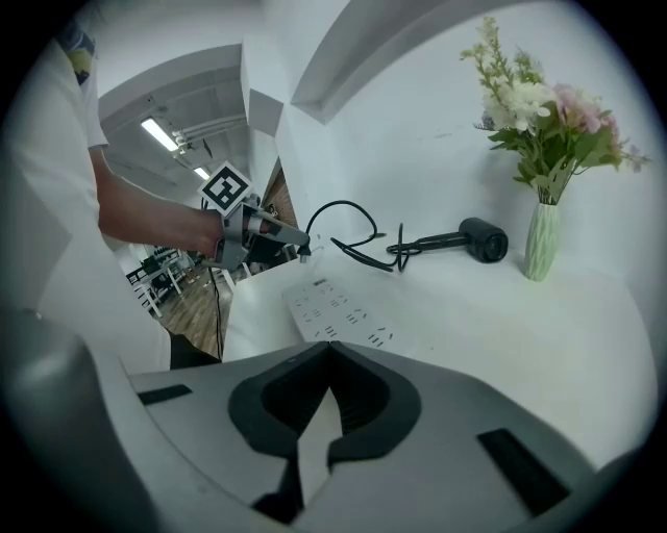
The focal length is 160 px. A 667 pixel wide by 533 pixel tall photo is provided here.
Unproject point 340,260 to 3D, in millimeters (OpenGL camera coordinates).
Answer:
(18, 9, -440)

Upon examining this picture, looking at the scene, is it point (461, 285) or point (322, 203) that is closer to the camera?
point (461, 285)

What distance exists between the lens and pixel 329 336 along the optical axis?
0.528 ft

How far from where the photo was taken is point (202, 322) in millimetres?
1709

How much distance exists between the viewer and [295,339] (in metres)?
0.21

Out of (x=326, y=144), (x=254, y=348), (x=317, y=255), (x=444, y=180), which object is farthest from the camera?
(x=326, y=144)

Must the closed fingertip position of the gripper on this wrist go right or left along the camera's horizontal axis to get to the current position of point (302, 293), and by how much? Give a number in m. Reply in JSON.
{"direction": "left", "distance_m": 0.045}

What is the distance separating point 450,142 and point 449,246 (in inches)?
10.98

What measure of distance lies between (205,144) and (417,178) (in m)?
4.84

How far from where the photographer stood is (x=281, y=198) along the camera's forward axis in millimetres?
2430

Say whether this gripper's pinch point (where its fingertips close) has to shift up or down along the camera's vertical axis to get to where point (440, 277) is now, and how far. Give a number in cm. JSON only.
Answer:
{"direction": "up", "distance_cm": 2.9}

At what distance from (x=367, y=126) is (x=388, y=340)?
2.358ft

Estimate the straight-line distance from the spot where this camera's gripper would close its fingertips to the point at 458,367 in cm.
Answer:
14.2

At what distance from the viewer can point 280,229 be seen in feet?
0.81

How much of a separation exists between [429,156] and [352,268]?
39.4cm

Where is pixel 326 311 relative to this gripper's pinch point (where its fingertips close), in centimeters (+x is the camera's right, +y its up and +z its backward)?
(-0.2, -0.9, -9.4)

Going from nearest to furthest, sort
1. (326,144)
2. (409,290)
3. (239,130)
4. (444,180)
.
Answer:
(409,290)
(444,180)
(326,144)
(239,130)

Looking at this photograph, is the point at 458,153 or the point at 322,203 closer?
the point at 458,153

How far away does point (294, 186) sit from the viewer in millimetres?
956

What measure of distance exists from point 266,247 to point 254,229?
0.06m

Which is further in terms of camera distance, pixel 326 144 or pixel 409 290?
pixel 326 144

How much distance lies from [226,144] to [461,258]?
5562 millimetres

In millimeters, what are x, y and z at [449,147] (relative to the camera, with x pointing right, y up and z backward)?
(303, 305, -298)

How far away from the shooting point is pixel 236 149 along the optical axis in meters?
3.61

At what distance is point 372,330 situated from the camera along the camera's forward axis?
0.508ft

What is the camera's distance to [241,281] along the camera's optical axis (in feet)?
1.57

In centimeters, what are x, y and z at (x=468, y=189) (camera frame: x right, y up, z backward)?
(34.2, 18.9, -30.6)
